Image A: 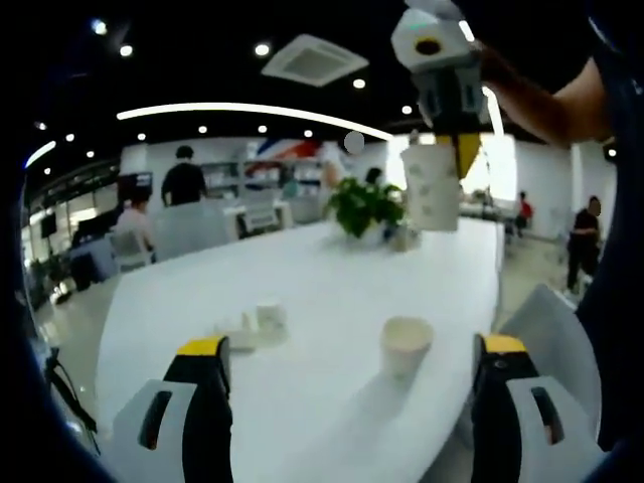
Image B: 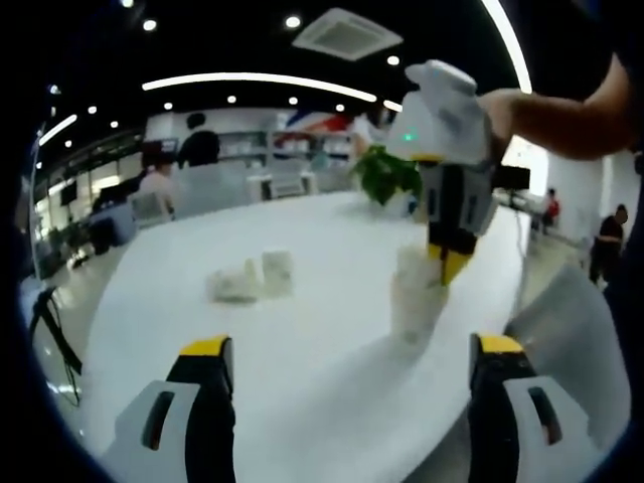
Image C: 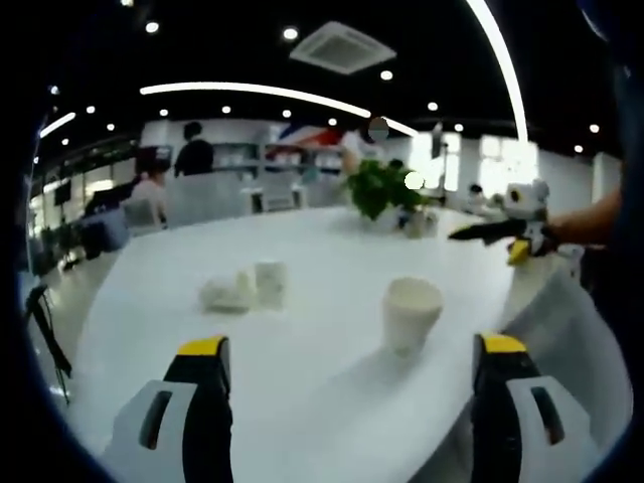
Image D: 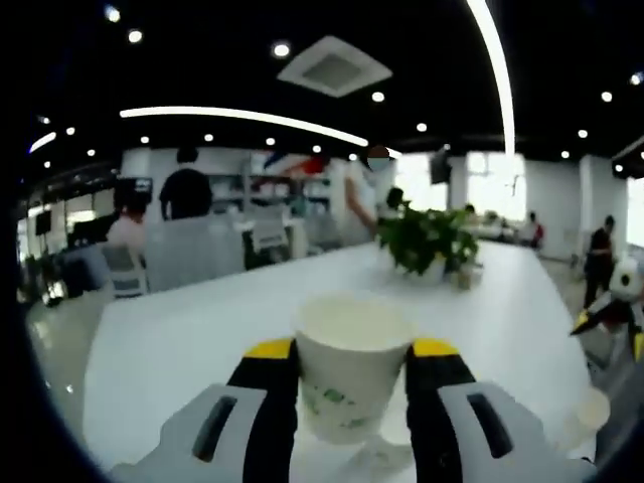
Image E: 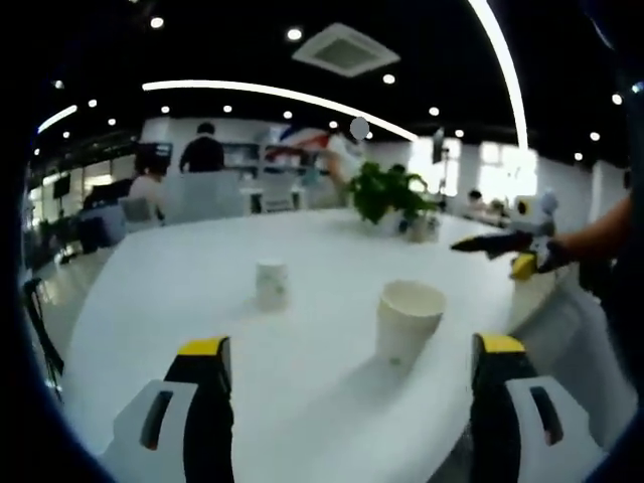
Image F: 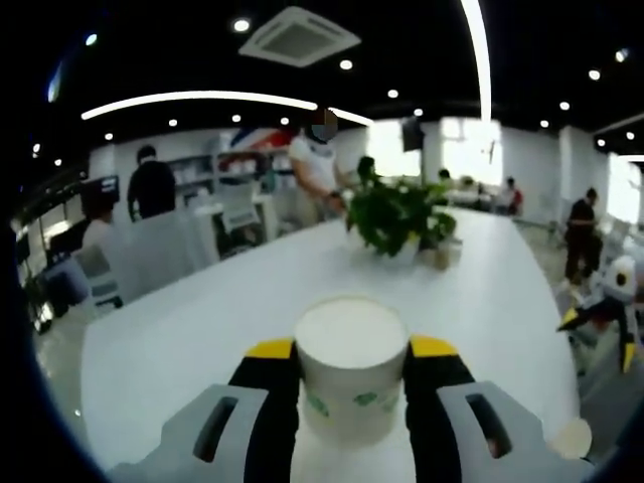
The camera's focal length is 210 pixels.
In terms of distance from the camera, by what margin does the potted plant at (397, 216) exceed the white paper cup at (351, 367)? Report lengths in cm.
49.9
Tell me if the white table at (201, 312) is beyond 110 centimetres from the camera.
no
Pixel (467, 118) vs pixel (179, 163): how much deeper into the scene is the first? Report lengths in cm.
60.3
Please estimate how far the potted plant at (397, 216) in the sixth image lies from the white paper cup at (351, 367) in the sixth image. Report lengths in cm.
53.6
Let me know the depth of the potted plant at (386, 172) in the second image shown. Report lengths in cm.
74.5
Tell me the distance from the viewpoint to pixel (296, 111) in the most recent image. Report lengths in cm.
492.7
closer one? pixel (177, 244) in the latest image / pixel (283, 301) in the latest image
pixel (283, 301) in the latest image
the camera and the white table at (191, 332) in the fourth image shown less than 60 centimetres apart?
yes
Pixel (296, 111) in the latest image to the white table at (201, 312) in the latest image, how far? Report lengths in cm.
599.6
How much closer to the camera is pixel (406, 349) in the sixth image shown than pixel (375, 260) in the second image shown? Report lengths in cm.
43.3
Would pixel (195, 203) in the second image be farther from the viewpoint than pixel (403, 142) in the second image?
yes
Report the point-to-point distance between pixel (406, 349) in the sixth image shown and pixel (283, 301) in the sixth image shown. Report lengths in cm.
51.4
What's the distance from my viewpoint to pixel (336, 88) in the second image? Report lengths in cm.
343.6
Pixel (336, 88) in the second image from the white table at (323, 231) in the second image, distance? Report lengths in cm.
417.3
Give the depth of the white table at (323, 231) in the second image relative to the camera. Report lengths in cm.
69.9
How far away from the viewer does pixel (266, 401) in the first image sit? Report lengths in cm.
23.7
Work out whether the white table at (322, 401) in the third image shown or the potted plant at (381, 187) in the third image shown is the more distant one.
potted plant
